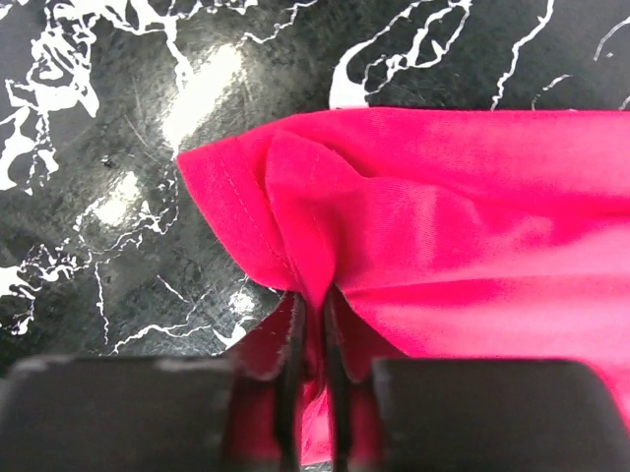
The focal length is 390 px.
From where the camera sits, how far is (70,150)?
131 mm

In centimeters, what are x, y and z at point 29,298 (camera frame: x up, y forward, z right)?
(-2.3, 14.9, -11.3)

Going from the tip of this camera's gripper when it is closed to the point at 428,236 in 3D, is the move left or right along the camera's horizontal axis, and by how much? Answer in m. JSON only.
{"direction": "right", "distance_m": 0.038}

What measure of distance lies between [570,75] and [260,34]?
0.10 meters

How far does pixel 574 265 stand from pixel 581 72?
67 millimetres

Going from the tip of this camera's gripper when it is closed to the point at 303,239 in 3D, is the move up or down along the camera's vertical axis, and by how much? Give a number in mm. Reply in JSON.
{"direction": "up", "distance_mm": 20}

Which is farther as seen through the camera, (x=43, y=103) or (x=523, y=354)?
(x=523, y=354)

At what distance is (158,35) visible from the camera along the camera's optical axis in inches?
4.76

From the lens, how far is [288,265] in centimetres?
12.9

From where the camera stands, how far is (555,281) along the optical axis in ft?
0.46

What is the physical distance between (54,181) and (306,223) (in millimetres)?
91

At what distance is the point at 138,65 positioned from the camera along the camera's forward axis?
12.3 cm

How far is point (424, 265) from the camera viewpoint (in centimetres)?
12.9

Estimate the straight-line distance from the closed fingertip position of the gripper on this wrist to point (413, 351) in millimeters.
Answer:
47

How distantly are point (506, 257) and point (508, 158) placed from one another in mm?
33

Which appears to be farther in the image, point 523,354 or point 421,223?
point 523,354

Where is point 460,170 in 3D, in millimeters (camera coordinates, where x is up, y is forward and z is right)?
(23, 126, 46)

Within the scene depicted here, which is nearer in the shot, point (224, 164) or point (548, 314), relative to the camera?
point (224, 164)

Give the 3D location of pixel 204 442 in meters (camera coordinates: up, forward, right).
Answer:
(-0.020, 0.039, -0.012)

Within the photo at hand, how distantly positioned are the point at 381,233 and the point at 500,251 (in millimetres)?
42

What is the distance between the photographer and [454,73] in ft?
0.42

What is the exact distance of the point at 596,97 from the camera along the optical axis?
133 mm

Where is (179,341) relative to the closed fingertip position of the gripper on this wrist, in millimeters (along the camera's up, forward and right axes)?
(-22, 9, -56)

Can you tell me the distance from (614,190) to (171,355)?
182 millimetres

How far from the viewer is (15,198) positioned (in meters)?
0.14
